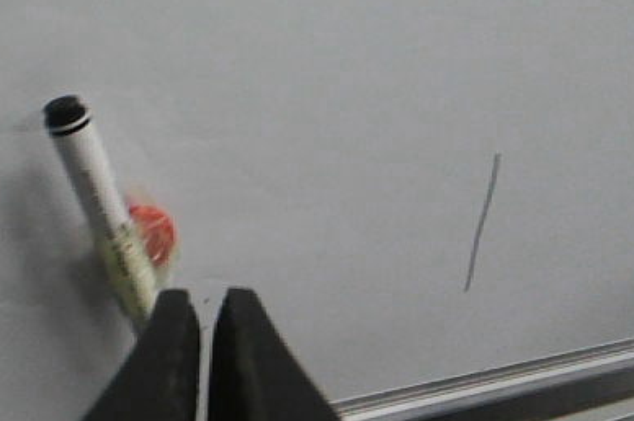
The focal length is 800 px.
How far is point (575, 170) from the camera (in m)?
0.42
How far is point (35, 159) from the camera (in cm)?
28.8
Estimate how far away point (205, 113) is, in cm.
31.4
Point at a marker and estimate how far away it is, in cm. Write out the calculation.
Position in the image: (69, 121)
Opposite edges: (87, 218), (125, 202)
Span in pixels = sqrt((125 - 87)**2 + (218 - 202)**2) = 41 px
Actual span ~ 1.4 cm
Depth = focal length * actual span / span in pixels = 800 * 1.4 / 41 = 27.3 cm
